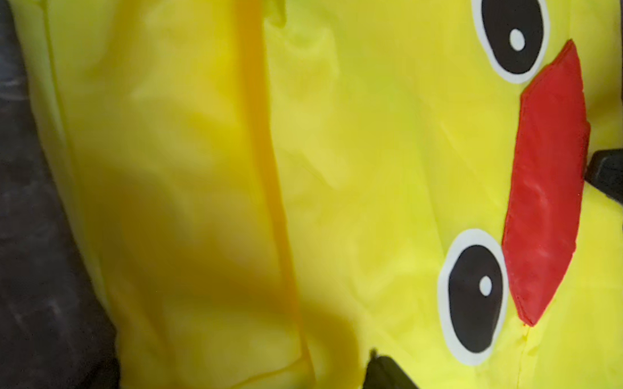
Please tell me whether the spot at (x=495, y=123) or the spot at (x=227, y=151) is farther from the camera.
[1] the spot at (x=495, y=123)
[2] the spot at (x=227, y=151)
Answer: [1]
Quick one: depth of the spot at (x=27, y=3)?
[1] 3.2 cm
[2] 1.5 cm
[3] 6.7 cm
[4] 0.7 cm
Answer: [3]
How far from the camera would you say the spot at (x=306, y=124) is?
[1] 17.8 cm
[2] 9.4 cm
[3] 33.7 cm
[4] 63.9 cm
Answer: [2]
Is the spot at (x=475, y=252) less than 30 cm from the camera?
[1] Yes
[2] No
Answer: [1]
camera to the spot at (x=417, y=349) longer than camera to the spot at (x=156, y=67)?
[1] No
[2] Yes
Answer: [2]
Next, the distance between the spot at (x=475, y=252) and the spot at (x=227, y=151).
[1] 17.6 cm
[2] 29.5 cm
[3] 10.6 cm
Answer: [3]
